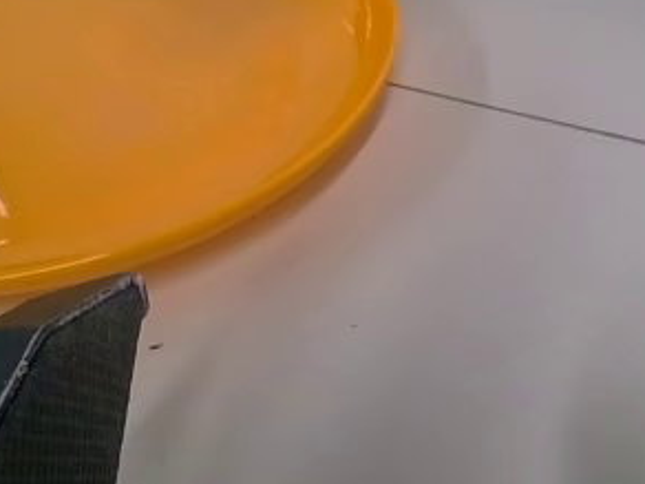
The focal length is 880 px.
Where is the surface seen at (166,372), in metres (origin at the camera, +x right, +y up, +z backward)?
(-0.031, -0.026, -0.175)

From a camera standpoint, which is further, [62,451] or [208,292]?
[208,292]

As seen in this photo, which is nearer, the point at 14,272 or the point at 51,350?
the point at 51,350

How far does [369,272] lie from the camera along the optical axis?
7.73 inches

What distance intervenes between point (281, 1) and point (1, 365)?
0.22 m

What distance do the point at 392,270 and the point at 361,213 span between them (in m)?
0.02

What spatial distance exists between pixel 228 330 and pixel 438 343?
0.144 feet

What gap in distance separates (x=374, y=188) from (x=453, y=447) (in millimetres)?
76

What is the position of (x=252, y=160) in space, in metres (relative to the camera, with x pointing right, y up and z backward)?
(-0.017, 0.020, -0.214)

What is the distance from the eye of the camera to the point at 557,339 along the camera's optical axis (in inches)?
7.08

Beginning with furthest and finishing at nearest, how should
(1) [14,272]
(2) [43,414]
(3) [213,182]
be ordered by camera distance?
1. (3) [213,182]
2. (1) [14,272]
3. (2) [43,414]

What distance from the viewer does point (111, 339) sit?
3.64 inches

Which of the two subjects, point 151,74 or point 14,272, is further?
point 151,74

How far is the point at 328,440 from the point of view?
0.534 feet

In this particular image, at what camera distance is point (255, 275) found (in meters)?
0.20

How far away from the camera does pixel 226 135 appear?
223mm

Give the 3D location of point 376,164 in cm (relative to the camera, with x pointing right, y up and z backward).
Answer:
(1.4, 2.0, -22.3)

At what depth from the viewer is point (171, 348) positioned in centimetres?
17.9

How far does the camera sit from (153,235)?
0.572ft

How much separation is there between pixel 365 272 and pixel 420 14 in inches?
4.50

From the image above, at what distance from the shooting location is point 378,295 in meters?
0.19

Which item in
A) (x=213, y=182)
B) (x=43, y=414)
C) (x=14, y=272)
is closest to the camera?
(x=43, y=414)

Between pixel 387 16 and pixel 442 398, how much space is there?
11.4cm
